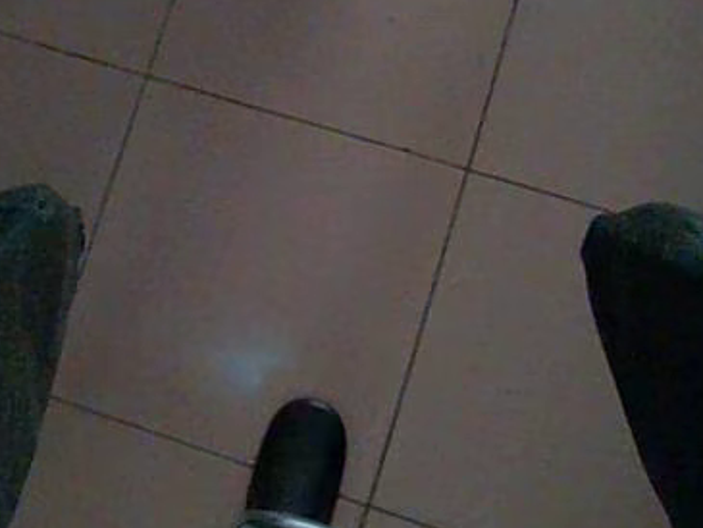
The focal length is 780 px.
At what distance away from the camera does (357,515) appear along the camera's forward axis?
0.675 m

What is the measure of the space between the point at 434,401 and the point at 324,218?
17.5cm

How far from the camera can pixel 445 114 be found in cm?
68.2

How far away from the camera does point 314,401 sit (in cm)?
66.4

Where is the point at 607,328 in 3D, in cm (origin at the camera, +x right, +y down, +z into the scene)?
(3.1, 0.8, 10.2)

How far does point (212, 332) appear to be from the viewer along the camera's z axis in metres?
0.657

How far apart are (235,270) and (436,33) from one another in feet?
0.881

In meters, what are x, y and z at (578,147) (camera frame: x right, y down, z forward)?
(0.192, -0.101, 0.693)

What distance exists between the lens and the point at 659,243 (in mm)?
89

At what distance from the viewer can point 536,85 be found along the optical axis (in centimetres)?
69.0

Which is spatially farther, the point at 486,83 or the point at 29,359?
the point at 486,83

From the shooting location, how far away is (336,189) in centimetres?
67.1

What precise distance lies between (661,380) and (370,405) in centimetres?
58.7

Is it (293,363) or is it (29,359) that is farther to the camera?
(293,363)

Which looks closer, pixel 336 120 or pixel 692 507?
pixel 692 507

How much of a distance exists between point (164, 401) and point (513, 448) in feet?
0.942

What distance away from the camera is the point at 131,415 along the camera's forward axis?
650 millimetres

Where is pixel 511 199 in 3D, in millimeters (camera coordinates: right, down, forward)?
(134, -56, 686)

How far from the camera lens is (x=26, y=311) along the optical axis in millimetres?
77

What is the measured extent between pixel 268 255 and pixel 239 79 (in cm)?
15.4

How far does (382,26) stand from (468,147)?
5.09 inches
